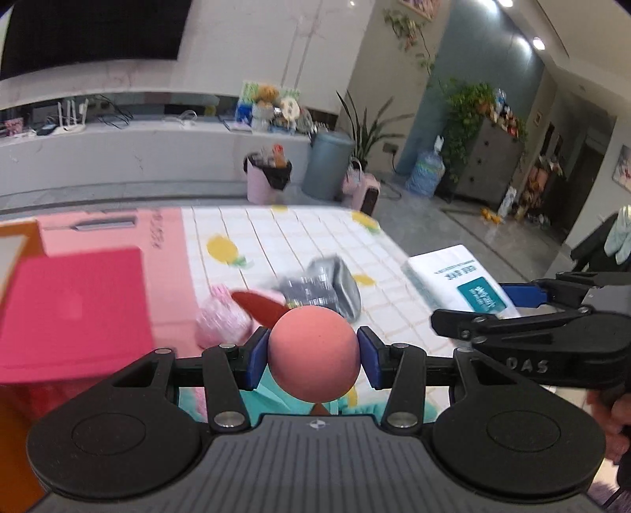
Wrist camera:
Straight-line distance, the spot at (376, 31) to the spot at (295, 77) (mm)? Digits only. 721
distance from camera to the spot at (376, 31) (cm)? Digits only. 157.9
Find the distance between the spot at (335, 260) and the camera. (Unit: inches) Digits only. 16.2
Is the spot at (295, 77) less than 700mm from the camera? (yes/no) No
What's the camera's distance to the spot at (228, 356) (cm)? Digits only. 10.0
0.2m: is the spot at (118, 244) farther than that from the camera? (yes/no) Yes
